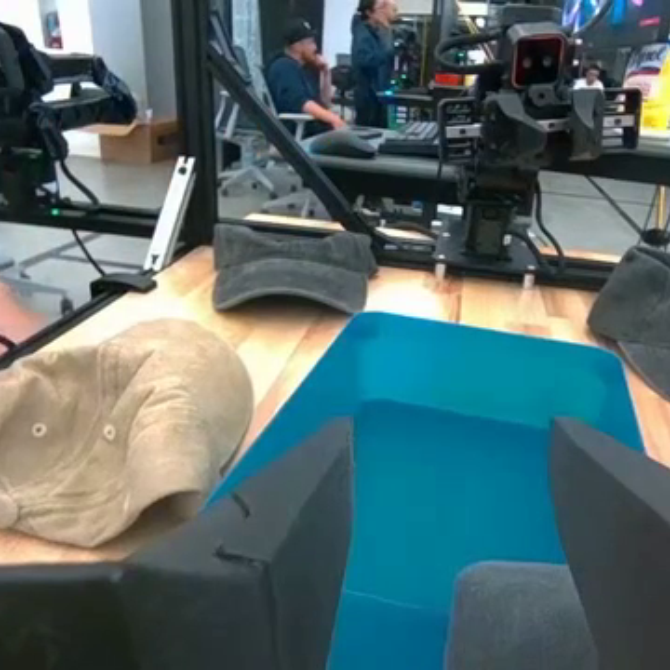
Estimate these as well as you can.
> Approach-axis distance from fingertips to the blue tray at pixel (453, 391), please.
About 30.5 cm
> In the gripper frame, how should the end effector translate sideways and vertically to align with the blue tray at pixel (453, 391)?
Right by 2.8 cm / down by 13.5 cm
